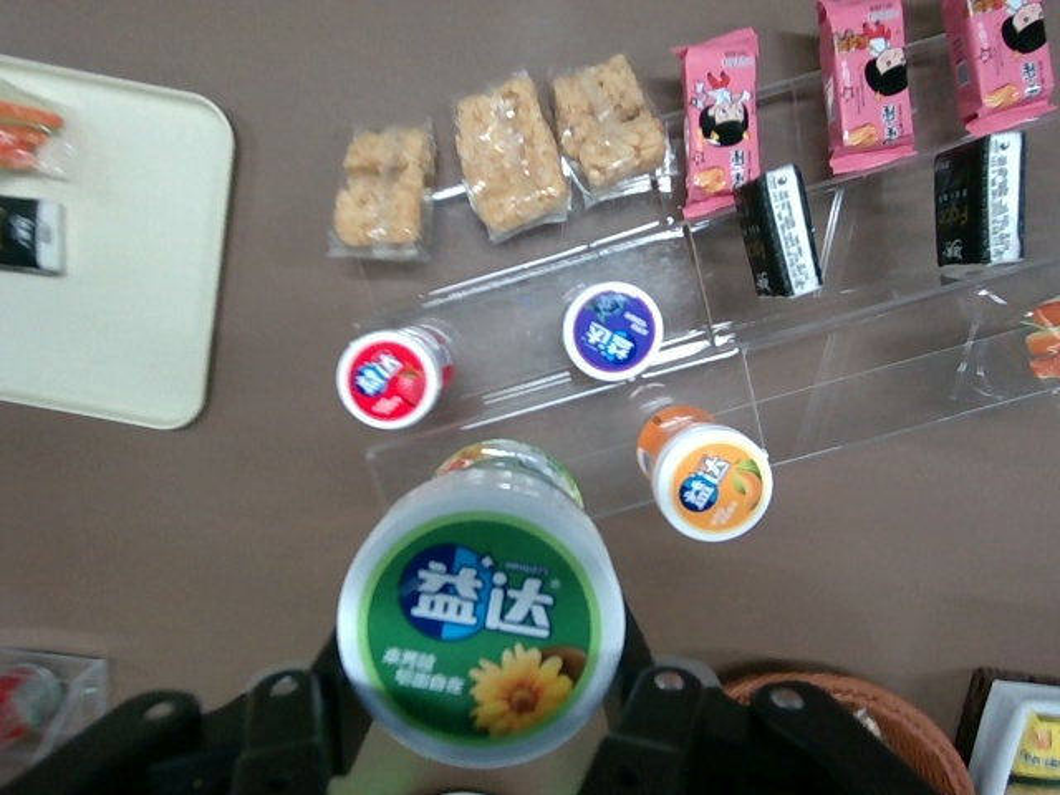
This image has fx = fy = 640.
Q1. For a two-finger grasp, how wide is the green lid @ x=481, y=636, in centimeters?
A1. 5.4 cm or so.

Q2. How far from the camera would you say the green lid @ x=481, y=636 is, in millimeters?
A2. Estimated at 117 mm.

